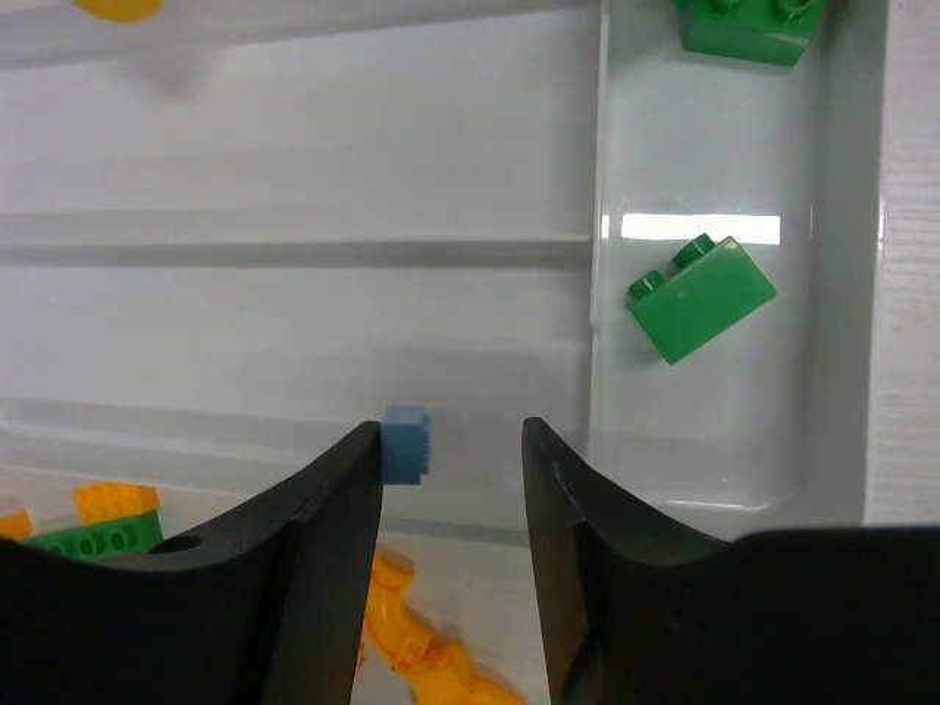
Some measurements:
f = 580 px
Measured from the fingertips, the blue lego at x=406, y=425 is 1.2 centimetres away.
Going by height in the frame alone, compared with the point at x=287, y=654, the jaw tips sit higher.
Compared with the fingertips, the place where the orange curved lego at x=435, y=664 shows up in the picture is lower.
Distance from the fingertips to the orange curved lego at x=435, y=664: 9.9 centimetres.
